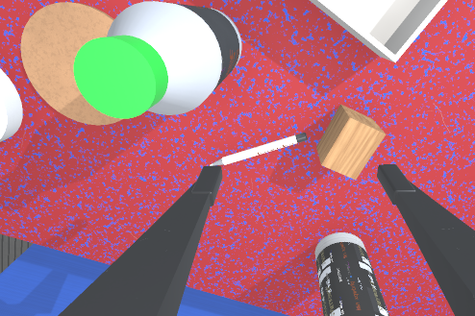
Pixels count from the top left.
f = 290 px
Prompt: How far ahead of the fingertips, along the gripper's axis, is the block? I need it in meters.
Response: 0.09 m.

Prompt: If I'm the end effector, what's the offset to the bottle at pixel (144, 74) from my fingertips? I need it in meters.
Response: 0.06 m left; 0.05 m up; 0.02 m back.

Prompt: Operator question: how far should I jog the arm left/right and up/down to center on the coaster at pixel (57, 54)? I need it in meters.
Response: 0.20 m left; 0.04 m up.

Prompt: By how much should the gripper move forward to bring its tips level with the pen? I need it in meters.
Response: 0.12 m.

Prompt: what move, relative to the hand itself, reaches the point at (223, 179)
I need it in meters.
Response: 0.07 m left; 0.08 m down; 0.13 m forward.

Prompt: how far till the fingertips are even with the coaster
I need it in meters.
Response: 0.13 m.

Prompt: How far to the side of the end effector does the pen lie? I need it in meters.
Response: 0.03 m left.

